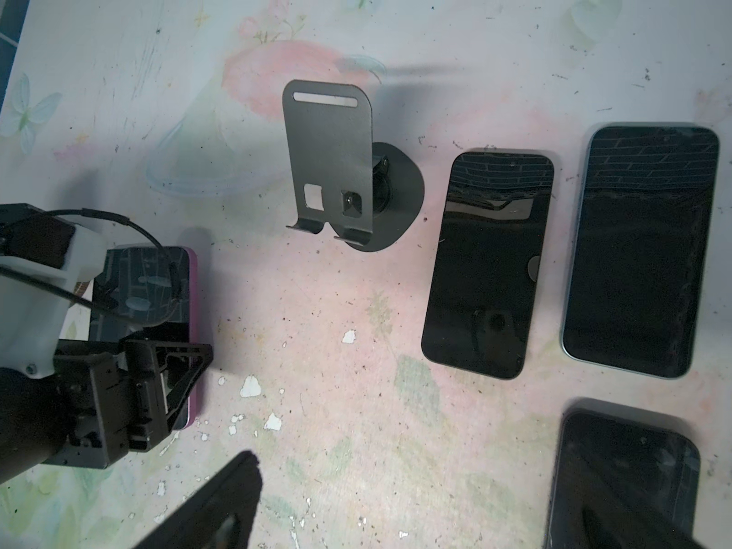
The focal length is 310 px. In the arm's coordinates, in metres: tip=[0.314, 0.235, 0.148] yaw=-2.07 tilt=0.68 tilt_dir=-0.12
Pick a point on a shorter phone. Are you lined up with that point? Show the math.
Shorter phone: pixel (131, 287)
Going straight down, the gripper lands at: (456, 393)
Gap right in the picture ≈ -0.316 m
Gap up in the picture ≈ 0.084 m
Picture right, in the arm's axes = (cos(yaw), sin(yaw)) = (cos(-2.07), sin(-2.07)) = (-0.479, -0.878)
Picture up, in the arm's axes = (-sin(yaw), cos(yaw)) = (0.878, -0.479)
Move = gap right * picture right + gap up * picture up = -0.316 * (-0.479, -0.878) + 0.084 * (0.878, -0.479) = (0.225, 0.237) m
New position = tip + move = (0.314, 0.235) + (0.225, 0.237) = (0.539, 0.472) m
Length of the move = sqrt(0.225^2 + 0.237^2) = 0.327 m
Lined up (within 0.02 m)? 0.327 >= 0.02, so no
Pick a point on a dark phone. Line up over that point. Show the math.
Dark phone: pixel (479, 313)
Going straight down, the gripper lands at: (456, 393)
Gap right in the picture ≈ 0.018 m
Gap up in the picture ≈ 0.052 m
Picture right, in the arm's axes = (cos(yaw), sin(yaw)) = (cos(-2.07), sin(-2.07)) = (-0.479, -0.878)
Picture up, in the arm's axes = (-sin(yaw), cos(yaw)) = (0.878, -0.479)
Move = gap right * picture right + gap up * picture up = 0.018 * (-0.479, -0.878) + 0.052 * (0.878, -0.479) = (0.037, -0.041) m
New position = tip + move = (0.314, 0.235) + (0.037, -0.041) = (0.351, 0.194) m
Length of the move = sqrt(0.037^2 + (-0.041)^2) = 0.055 m
Lined up before the move (within 0.02 m)? 0.055 >= 0.02, so no
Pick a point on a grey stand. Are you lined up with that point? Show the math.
Grey stand: pixel (366, 176)
Going straight down, the gripper lands at: (456, 393)
Gap right in the picture ≈ -0.041 m
Gap up in the picture ≈ 0.126 m
Picture right, in the arm's axes = (cos(yaw), sin(yaw)) = (cos(-2.07), sin(-2.07)) = (-0.479, -0.878)
Picture up, in the arm's axes = (-sin(yaw), cos(yaw)) = (0.878, -0.479)
Move = gap right * picture right + gap up * picture up = -0.041 * (-0.479, -0.878) + 0.126 * (0.878, -0.479) = (0.130, -0.024) m
New position = tip + move = (0.314, 0.235) + (0.130, -0.024) = (0.444, 0.211) m
Length of the move = sqrt(0.130^2 + (-0.024)^2) = 0.132 m
Lined up (within 0.02 m)? 0.132 >= 0.02, so no
